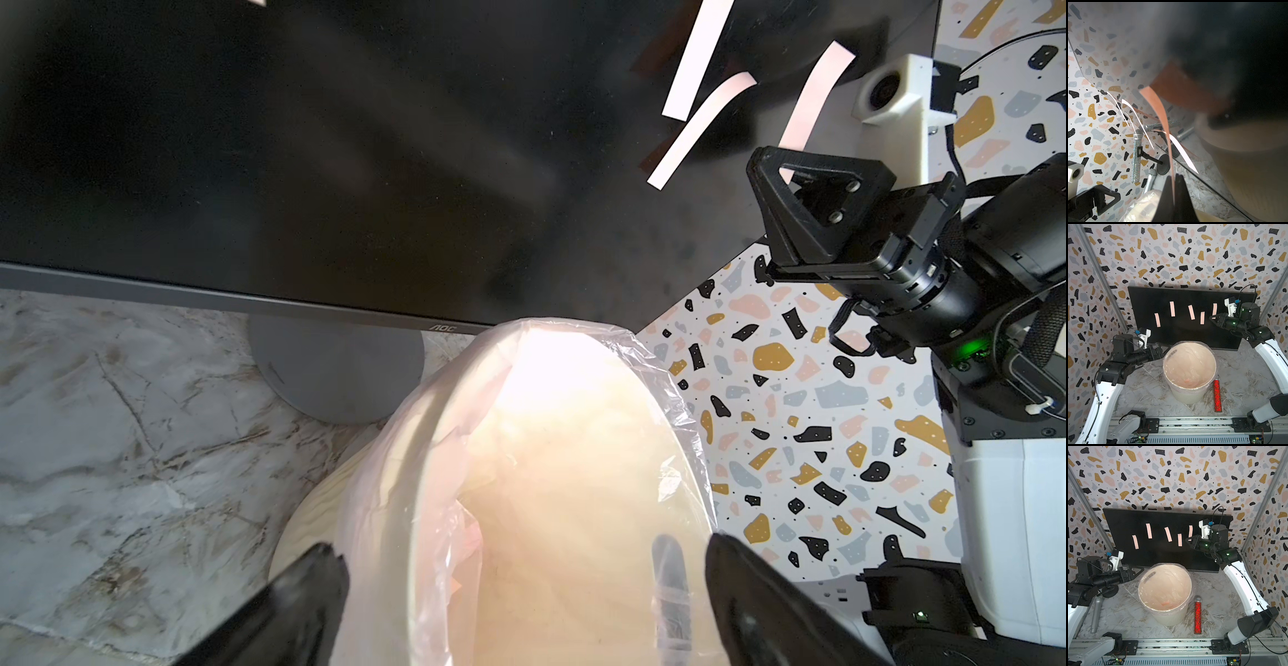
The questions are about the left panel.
Estimate how far the monitor at <289, 143> sits to the left or right of the gripper tips. (in mm)
left by 100
how far do I still have to push forward to be even with the monitor at <289, 143>
(in mm)
113
